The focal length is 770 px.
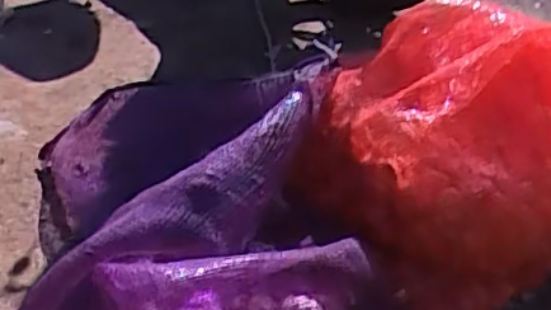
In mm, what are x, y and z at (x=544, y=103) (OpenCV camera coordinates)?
(312, -60, 902)

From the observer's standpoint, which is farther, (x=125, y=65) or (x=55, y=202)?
(x=125, y=65)

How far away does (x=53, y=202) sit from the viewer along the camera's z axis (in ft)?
3.370

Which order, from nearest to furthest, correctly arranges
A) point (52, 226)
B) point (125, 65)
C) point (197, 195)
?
point (197, 195), point (52, 226), point (125, 65)

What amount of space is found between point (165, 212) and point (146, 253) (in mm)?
44

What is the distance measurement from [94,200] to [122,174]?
0.320 ft

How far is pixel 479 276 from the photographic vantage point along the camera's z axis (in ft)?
2.841

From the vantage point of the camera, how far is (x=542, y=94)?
896 mm

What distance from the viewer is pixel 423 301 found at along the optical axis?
0.886 metres

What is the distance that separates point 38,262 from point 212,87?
1.000ft

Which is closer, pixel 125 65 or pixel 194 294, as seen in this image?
pixel 194 294

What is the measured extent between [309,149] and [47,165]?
0.415m

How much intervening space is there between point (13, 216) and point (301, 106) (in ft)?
1.354

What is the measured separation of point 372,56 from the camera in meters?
0.921

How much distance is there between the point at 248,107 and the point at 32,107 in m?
0.416

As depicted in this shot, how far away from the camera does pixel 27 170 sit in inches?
41.89

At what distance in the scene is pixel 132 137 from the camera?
1070 mm

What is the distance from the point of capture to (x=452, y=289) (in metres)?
0.876

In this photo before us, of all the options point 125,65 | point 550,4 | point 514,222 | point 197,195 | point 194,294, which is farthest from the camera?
point 550,4

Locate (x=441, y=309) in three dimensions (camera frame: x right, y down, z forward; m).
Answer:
(0.190, 0.177, 0.881)

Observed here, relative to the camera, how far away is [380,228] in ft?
2.867

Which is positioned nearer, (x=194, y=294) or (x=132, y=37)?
(x=194, y=294)

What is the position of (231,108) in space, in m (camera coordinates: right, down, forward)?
(-0.057, -0.060, 1.001)
